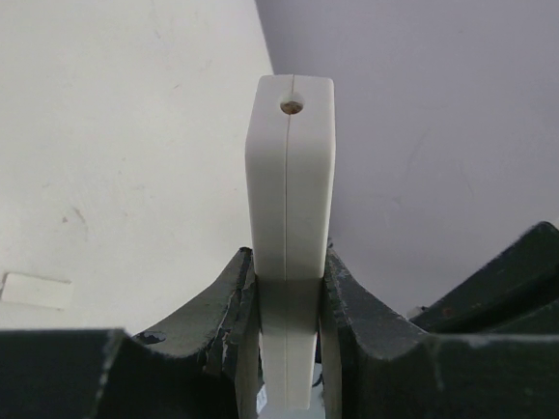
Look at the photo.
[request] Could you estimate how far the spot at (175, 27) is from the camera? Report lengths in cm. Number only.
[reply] 56.8
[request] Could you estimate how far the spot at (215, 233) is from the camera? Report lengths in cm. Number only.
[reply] 59.5
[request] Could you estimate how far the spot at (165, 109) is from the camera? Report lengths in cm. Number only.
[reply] 53.7
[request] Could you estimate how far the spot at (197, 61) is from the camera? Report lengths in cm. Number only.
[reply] 60.1
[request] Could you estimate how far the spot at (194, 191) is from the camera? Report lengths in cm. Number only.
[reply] 56.7
